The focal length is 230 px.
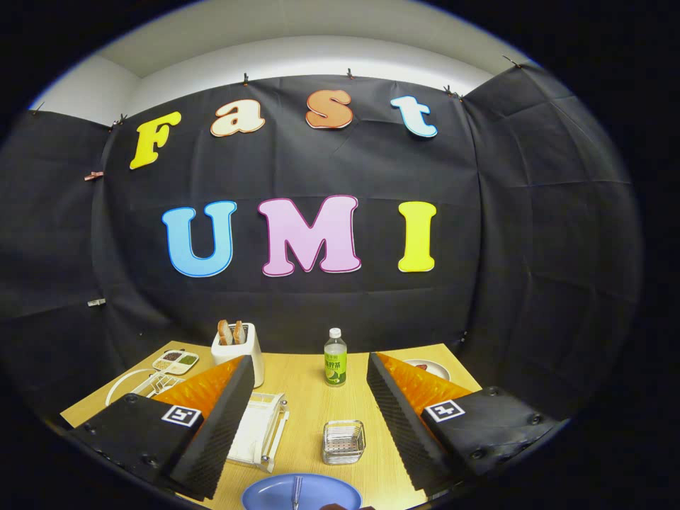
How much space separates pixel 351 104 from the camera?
0.781m

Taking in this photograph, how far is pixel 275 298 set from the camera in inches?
30.68

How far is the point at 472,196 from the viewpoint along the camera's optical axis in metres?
0.871

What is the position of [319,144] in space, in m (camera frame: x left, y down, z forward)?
(0.063, -0.477, 0.775)

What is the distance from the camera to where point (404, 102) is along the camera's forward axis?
81.6 cm

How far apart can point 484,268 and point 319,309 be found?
0.729 m

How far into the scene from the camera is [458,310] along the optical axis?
895 millimetres

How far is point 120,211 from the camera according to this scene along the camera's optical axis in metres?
0.653

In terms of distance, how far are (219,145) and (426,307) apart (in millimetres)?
1099

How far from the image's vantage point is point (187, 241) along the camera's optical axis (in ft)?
2.355

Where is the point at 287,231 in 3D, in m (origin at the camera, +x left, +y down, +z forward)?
(0.177, -0.093, 0.768)

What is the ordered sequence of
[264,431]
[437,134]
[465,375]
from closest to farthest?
[264,431] < [465,375] < [437,134]

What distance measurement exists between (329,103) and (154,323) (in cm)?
132.5

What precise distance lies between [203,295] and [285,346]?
0.381 m

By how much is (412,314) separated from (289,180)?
0.738 meters

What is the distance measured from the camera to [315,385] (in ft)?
1.816

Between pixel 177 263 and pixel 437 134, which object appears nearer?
pixel 177 263

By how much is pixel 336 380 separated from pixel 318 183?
722mm

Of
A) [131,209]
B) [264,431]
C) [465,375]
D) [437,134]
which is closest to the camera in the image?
[264,431]

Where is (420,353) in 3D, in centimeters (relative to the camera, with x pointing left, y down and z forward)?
(-28.8, 38.1, 70.2)

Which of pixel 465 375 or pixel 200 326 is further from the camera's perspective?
pixel 200 326

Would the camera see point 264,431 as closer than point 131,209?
Yes

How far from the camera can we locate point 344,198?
790 mm
